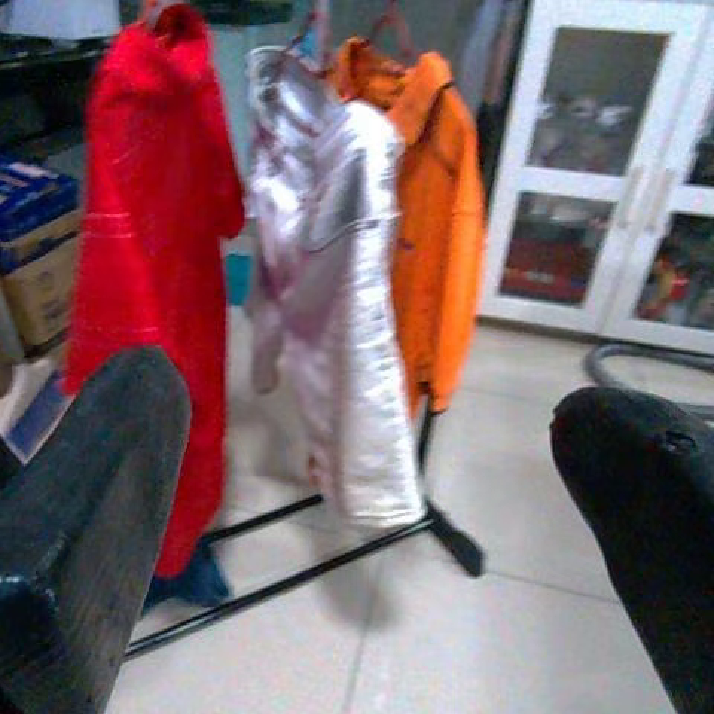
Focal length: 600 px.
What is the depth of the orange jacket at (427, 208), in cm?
65.7
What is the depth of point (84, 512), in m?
0.062
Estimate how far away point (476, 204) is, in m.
0.575
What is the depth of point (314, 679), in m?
0.835
